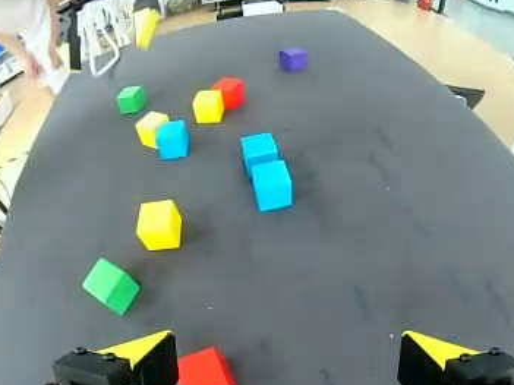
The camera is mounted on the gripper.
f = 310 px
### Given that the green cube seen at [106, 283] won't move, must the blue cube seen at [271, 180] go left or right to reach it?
Left.

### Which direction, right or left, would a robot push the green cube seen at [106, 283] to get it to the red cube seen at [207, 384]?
Right.

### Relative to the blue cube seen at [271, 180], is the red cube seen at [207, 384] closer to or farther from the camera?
Closer.

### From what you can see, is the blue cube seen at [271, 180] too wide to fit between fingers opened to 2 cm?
Yes.

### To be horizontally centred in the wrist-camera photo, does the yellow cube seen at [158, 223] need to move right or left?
Right.

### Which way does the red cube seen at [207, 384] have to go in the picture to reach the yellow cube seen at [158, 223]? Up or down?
Up.

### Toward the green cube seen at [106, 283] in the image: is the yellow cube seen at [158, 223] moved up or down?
Down.

